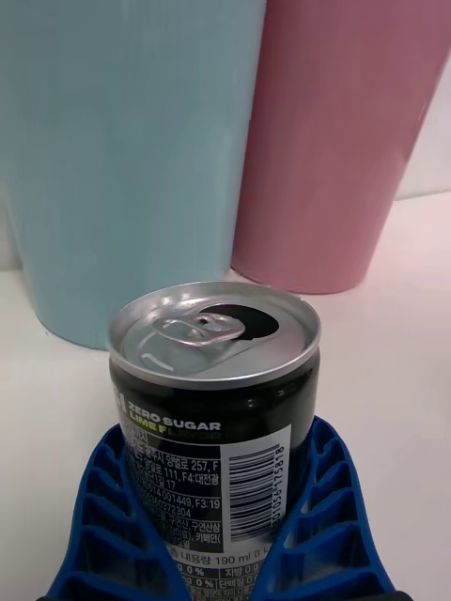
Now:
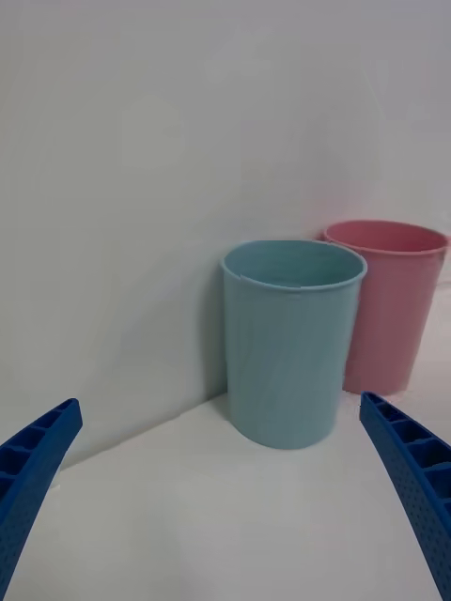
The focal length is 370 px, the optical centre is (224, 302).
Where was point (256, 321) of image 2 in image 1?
out of view
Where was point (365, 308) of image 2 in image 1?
[298, 124]
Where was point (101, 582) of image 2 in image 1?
out of view
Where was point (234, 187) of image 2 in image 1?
out of view
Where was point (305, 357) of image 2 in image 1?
[117, 152]
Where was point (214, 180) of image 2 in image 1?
out of view
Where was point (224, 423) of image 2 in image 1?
[17, 309]
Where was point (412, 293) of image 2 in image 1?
[395, 105]
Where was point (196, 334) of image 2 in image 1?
out of view
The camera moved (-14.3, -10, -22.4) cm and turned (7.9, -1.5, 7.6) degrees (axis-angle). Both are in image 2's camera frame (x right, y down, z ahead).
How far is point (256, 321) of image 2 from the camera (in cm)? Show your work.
Match in image 1: out of view, so can't triangulate
Depth ≈ 39.5 cm
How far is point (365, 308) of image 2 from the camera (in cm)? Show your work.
Match in image 1: (298, 124)
Lens distortion: small
With the camera's turn undone = (298, 124) rotated by (-7.9, 1.5, -7.6) degrees = (284, 174)
Shift in y = 174 - 308 = -134 px
Pixels from centre = 174 - 302 = -128 px
Depth = (focal length · move down - pixels from centre · move ahead) / shift = (370 · (-10) - (-128) · (-22.4)) / (-134) = (-3700 - 2867.2) / (-134) = -6567.2 / (-134) = 49.0 cm
